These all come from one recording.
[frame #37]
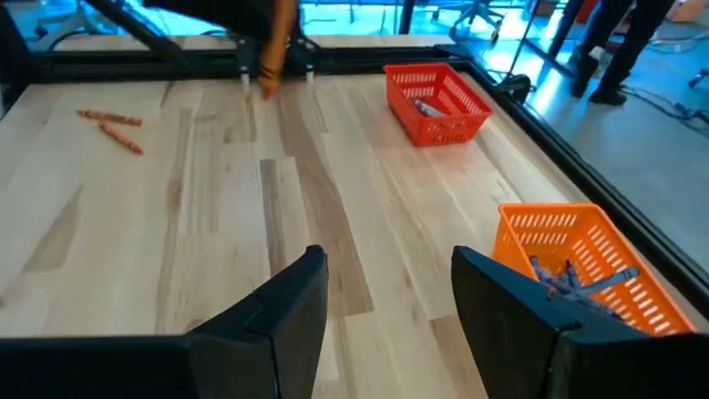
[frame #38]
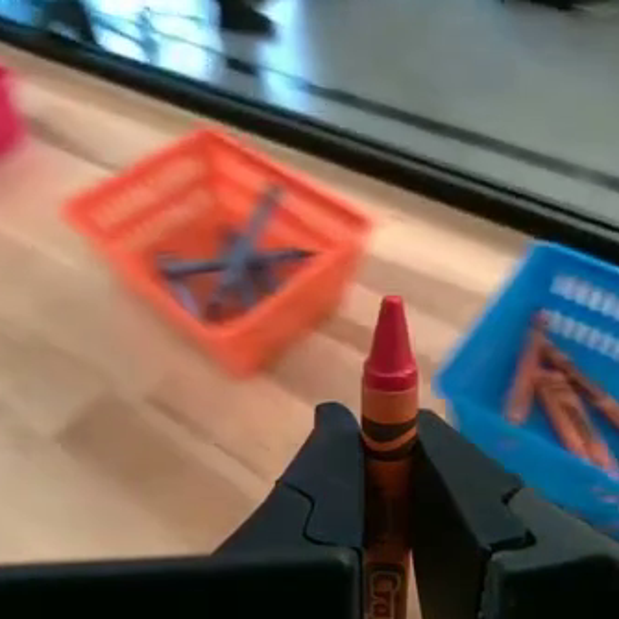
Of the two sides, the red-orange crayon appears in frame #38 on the right.
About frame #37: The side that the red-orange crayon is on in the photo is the left.
